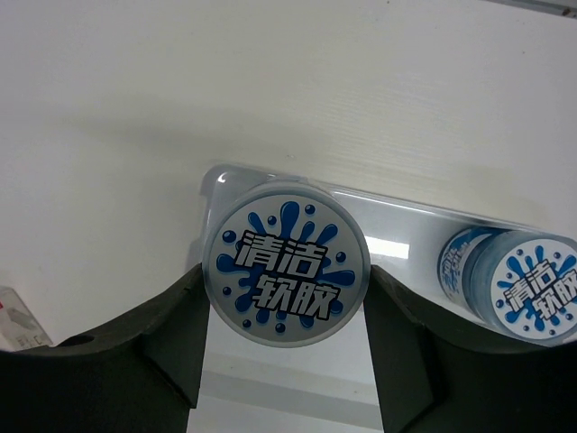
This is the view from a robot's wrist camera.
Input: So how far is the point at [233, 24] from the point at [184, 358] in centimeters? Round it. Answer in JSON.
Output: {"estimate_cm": 24}
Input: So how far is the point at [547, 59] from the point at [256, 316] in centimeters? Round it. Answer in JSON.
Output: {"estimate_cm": 29}
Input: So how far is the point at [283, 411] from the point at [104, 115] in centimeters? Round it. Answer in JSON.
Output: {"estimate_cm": 26}
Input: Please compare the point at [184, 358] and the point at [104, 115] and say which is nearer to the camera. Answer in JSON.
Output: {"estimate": "point at [184, 358]"}
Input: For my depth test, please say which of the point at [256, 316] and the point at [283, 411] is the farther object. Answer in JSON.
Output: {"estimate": "point at [283, 411]"}
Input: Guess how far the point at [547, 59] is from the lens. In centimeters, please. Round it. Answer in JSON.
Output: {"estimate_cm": 26}
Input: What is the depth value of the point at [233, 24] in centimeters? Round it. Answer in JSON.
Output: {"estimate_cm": 26}
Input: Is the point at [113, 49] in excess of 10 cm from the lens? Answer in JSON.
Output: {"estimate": true}
